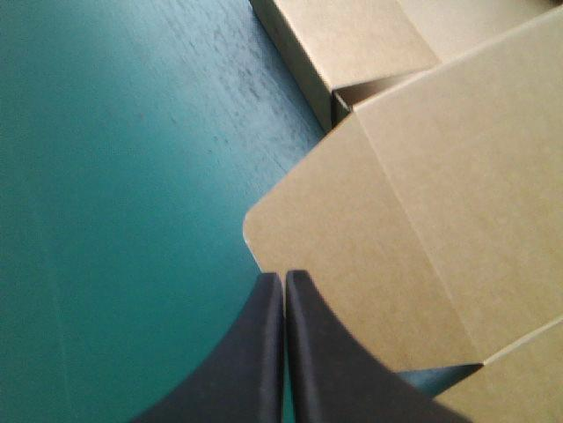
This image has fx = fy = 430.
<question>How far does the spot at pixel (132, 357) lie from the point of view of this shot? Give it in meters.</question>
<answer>0.33</answer>
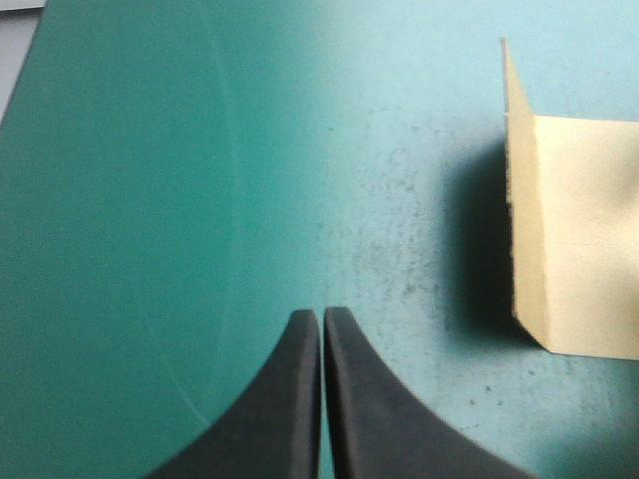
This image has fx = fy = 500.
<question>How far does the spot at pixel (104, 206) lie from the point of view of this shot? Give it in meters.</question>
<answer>0.36</answer>
